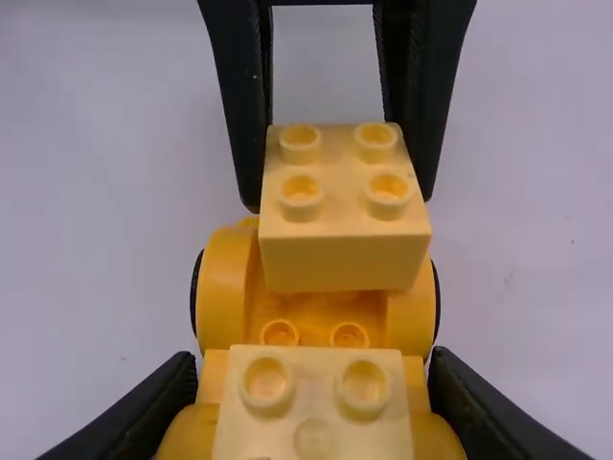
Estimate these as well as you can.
**Left/right offset of the yellow block at (344, 262) with respect to the end effector, in millimetres? Roughly is fine. Tell me briefly.**
Around 6 millimeters right.

**In the picture from the camera on the wrist, what's the up/down difference between the yellow block at (344, 262) and the gripper's direction line, in millimetres? Roughly is fine. Tell me briefly.**
37 millimeters up.

